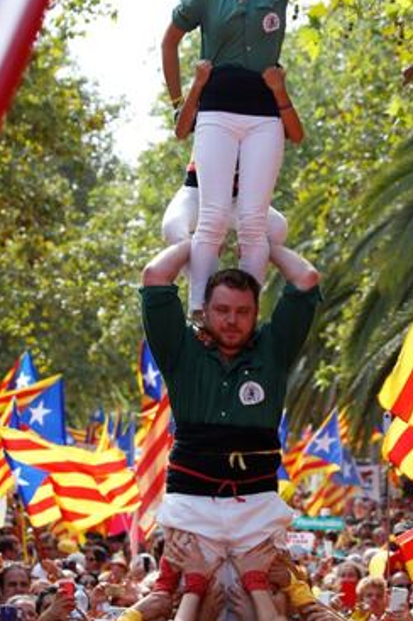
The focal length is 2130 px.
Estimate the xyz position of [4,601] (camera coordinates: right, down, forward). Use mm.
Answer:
(-1227, 1766, 12931)

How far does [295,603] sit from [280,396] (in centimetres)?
93

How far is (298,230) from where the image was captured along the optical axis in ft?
93.0

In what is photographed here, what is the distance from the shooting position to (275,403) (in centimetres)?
947

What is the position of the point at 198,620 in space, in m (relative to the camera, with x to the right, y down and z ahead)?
(-0.03, 1.36, 9.35)

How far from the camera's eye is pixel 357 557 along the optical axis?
18.7 m

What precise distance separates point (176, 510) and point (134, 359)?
4603 cm

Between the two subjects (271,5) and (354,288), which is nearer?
(271,5)

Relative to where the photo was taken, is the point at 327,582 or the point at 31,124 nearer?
the point at 327,582

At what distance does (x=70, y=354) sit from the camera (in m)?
52.3

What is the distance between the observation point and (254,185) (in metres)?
9.67

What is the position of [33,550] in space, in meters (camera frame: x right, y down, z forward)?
(-1.94, 2.69, 23.83)

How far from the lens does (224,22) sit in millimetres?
9550

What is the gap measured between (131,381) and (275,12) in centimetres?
4811

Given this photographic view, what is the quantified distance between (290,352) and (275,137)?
0.99m

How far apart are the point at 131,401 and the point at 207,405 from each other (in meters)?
55.8

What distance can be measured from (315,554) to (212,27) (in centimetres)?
1347

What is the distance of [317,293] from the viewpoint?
31.5 feet

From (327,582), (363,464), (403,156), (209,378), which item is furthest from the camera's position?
(363,464)

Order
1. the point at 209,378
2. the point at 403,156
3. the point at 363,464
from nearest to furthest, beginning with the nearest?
the point at 209,378
the point at 403,156
the point at 363,464

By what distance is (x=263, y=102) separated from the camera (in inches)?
381

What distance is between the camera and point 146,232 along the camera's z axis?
53.6 m

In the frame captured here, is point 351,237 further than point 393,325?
Yes
